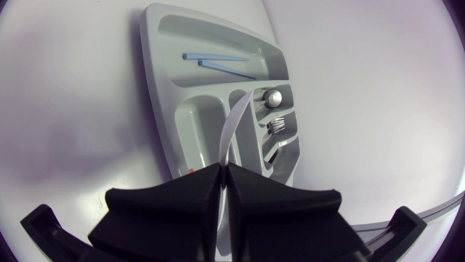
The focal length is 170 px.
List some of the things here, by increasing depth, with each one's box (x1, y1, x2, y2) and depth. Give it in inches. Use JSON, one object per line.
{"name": "gray cutlery tray", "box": [140, 4, 300, 186], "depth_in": 6.4}
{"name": "blue chopstick", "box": [182, 53, 248, 61], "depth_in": 6.8}
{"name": "blue chopstick", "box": [198, 60, 256, 79], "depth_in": 7.8}
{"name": "metal spoon", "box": [254, 90, 282, 109], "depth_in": 14.3}
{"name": "metal fork", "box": [262, 117, 286, 143], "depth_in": 15.0}

